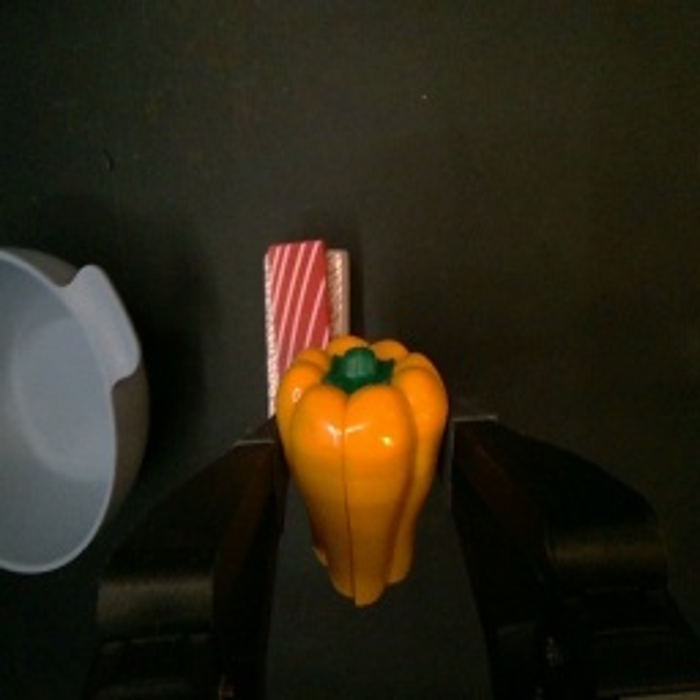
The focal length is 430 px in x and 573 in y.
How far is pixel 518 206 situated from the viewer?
0.559 feet

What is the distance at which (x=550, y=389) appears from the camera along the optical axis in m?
0.178

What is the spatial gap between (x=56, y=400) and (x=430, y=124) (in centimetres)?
20.3

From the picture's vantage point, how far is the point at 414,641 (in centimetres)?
20.2

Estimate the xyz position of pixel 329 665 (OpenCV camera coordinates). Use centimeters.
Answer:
(-1.1, 11.7, 21.3)

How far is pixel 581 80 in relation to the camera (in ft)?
0.527

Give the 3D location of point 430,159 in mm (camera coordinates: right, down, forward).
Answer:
(32, -59, 174)

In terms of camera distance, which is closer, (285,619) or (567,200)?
(567,200)

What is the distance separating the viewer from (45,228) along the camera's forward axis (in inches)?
8.23

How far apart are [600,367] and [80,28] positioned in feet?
0.821

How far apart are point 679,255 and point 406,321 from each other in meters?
0.106

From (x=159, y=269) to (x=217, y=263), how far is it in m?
0.030

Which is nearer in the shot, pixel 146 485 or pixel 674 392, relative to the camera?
pixel 674 392

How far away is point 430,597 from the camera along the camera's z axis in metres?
0.198

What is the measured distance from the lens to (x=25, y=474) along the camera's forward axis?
0.689ft

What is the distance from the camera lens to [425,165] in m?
0.174

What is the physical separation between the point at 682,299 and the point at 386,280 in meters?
0.115

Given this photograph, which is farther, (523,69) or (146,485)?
(146,485)

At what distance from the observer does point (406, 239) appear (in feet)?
0.590

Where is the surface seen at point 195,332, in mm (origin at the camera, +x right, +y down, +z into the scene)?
(-74, -7, 203)

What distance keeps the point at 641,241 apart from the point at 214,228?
177mm
